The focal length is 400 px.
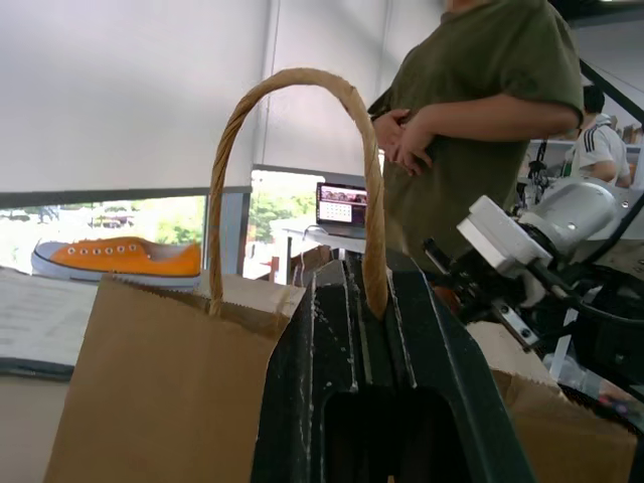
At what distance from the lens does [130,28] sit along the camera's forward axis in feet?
2.926

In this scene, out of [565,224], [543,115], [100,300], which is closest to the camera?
[100,300]

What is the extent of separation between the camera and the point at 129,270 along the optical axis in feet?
2.016

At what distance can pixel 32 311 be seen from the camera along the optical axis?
0.440 meters

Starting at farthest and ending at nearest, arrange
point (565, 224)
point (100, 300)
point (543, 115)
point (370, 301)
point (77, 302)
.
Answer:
point (543, 115)
point (77, 302)
point (565, 224)
point (100, 300)
point (370, 301)

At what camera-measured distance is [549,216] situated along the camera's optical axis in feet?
1.091

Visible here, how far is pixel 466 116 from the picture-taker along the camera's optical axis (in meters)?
0.845

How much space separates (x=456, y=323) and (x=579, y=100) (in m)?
0.932

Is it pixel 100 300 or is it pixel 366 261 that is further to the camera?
pixel 100 300

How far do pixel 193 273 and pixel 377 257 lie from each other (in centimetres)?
60.7

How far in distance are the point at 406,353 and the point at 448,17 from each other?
1.085 metres

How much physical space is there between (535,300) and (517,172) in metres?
0.707

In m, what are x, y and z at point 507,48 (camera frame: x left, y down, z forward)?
(-0.389, -0.409, 0.842)

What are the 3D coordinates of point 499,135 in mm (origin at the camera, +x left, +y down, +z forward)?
(-370, -224, 840)

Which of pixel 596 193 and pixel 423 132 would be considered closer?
pixel 596 193

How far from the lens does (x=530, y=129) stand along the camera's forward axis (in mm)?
820

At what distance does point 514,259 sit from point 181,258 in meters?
0.518

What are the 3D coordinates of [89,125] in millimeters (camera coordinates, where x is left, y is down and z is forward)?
(507, -248, 844)

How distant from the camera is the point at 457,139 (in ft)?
2.924

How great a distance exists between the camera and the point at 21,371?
14.37 inches

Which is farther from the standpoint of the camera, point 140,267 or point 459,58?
point 459,58

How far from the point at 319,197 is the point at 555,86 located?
41.27 inches

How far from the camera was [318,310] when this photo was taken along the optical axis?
67mm
